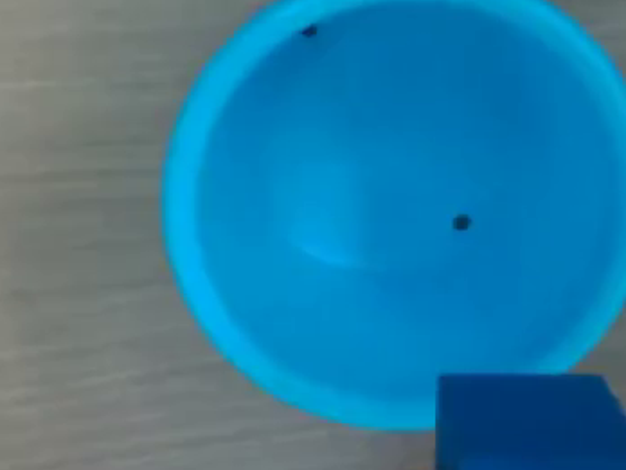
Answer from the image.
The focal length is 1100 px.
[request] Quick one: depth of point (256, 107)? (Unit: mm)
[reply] 280 millimeters
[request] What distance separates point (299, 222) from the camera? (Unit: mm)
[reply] 299 millimeters
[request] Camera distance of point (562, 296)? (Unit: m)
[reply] 0.246 meters
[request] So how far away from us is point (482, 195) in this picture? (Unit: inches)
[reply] 11.6 inches
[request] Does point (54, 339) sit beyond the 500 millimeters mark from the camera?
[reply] No
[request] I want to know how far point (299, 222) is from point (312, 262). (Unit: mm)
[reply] 11 millimeters
